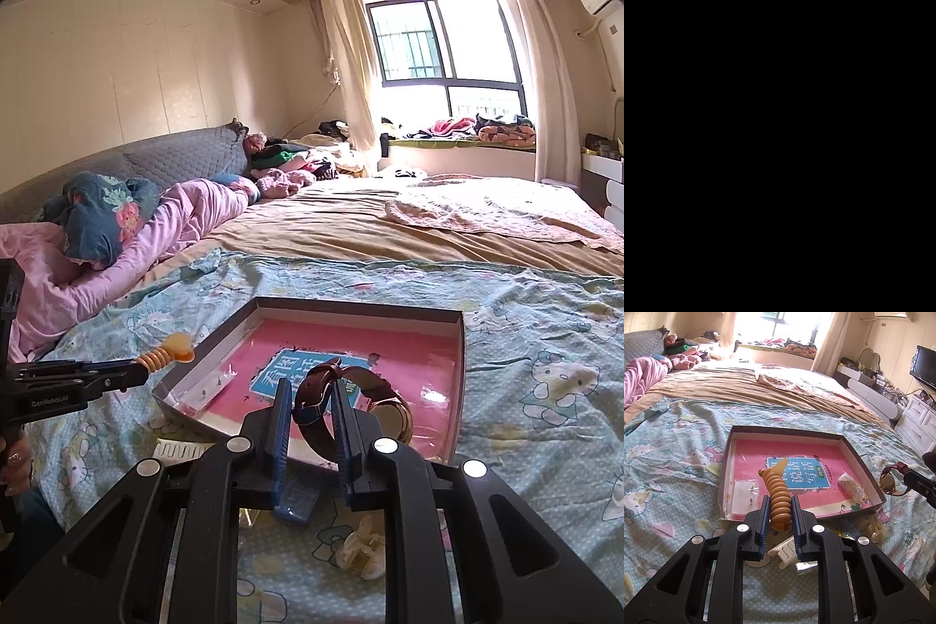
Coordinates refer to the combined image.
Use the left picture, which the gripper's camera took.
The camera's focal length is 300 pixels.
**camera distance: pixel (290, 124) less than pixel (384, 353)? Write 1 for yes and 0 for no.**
0

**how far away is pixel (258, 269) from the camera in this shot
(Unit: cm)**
63.5cm

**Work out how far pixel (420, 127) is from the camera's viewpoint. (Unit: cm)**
240.0cm

